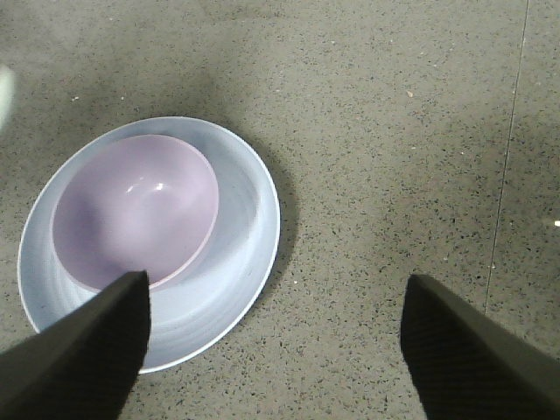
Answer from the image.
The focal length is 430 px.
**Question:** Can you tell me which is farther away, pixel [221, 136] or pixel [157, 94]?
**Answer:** pixel [157, 94]

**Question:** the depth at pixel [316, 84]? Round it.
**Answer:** 45 cm

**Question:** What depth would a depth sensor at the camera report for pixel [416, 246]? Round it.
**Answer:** 35 cm

